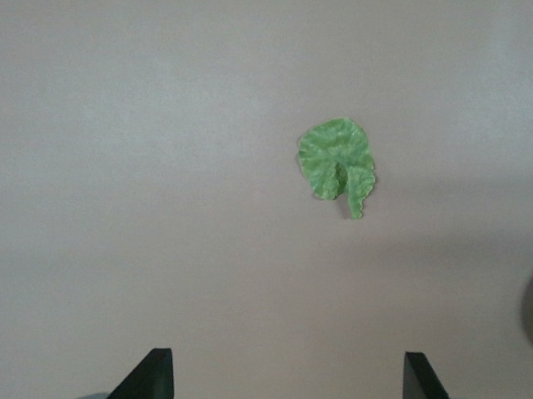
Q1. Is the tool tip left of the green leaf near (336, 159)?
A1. yes

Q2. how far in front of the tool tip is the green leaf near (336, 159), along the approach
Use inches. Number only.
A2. 15.7

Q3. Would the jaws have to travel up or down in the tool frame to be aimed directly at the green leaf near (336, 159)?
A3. up

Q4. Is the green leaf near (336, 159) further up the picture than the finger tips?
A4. yes

